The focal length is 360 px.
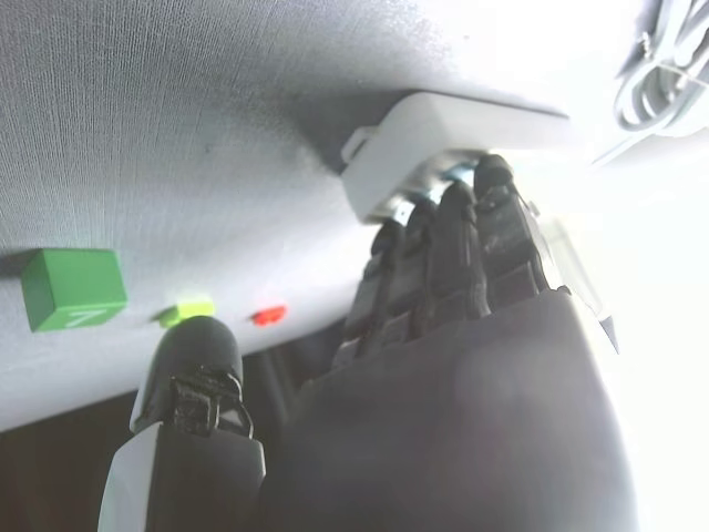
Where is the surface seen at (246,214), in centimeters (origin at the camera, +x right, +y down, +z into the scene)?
(-6.9, -3.3, 19.1)

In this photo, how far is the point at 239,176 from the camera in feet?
0.52

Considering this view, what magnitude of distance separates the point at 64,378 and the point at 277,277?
0.754ft

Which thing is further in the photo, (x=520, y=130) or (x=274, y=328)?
(x=274, y=328)

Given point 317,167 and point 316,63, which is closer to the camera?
point 316,63

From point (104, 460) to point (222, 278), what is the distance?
0.48 m

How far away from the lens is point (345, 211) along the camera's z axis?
24.1cm

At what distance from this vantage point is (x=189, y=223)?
17.6 centimetres

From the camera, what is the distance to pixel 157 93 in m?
0.10

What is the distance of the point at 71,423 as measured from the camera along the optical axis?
50.2 centimetres

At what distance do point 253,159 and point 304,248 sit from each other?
129 millimetres

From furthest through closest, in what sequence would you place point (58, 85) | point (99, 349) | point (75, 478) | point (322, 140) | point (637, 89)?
point (75, 478) → point (99, 349) → point (637, 89) → point (322, 140) → point (58, 85)

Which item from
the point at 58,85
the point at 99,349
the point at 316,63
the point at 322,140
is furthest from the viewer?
the point at 99,349

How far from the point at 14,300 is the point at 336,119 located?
0.18 meters

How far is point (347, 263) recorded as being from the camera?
1.214ft

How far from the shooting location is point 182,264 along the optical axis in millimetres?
214

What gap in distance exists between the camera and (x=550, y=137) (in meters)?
0.18

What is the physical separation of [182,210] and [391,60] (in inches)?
4.36

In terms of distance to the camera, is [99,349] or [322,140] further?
[99,349]

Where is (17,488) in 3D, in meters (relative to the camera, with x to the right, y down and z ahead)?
(-0.476, 0.282, 0.459)

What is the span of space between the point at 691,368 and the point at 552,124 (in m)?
0.59

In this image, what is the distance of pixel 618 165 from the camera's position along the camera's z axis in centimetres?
39.5

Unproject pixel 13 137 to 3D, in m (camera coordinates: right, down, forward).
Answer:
(-0.101, -0.038, 0.097)
